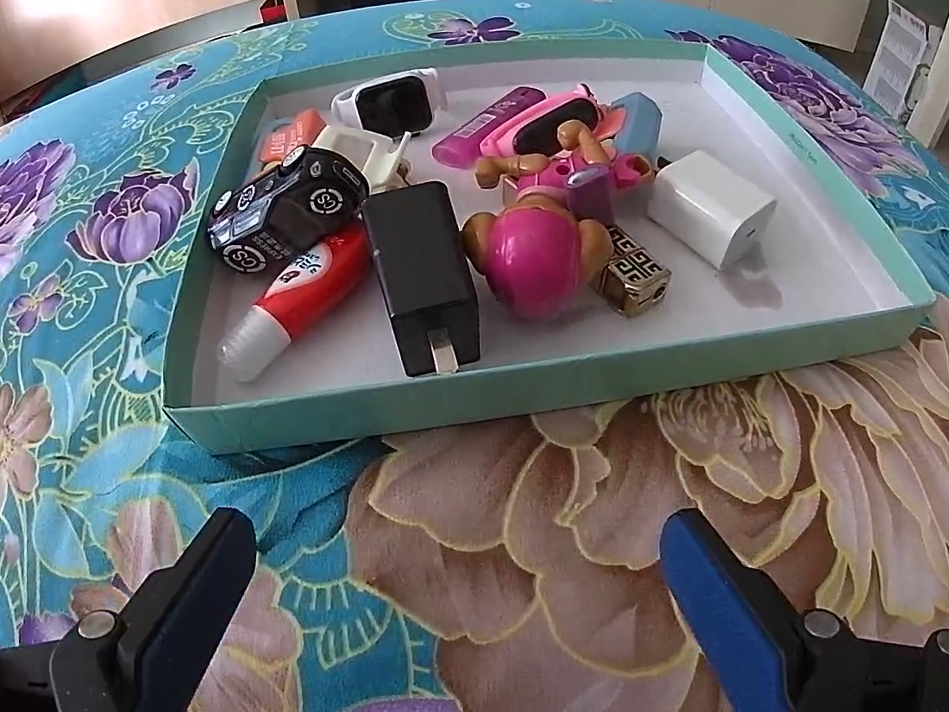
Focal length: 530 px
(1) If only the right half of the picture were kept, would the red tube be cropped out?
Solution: Yes
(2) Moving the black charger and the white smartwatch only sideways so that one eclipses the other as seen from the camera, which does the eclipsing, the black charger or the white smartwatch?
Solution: The black charger
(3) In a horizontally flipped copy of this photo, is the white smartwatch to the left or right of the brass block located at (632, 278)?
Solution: Right
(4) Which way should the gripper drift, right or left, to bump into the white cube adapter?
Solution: Right
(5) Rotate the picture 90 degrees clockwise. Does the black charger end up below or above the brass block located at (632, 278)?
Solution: Above
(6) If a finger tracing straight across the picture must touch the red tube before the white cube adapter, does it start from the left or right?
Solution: Left
